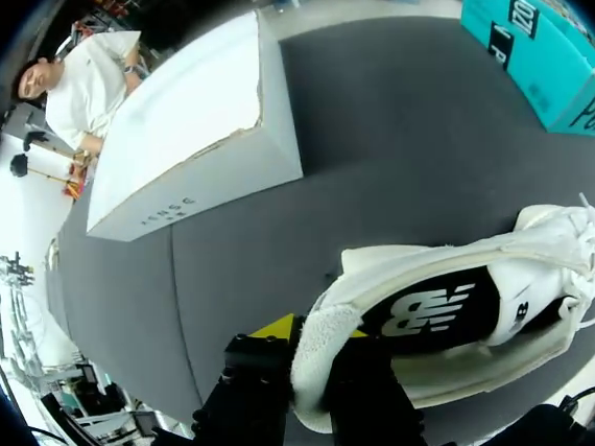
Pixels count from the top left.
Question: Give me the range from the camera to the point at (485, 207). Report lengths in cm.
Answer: 16.8 centimeters

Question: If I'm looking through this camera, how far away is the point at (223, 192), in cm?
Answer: 24.4 centimeters

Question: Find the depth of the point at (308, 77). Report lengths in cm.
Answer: 26.9 centimeters

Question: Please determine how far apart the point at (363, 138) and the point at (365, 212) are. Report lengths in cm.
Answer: 8.6 centimeters

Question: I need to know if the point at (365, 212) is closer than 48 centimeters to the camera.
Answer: yes

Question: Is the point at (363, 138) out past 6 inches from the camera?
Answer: yes

